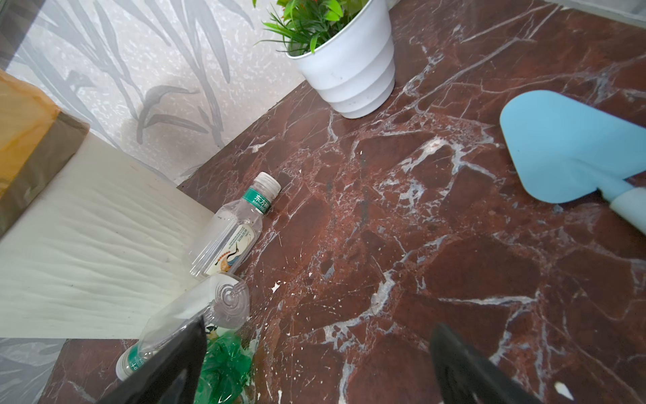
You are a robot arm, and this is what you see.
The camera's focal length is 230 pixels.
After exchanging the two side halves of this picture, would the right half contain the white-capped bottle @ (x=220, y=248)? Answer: yes
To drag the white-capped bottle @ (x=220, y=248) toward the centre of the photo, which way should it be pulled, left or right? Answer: right
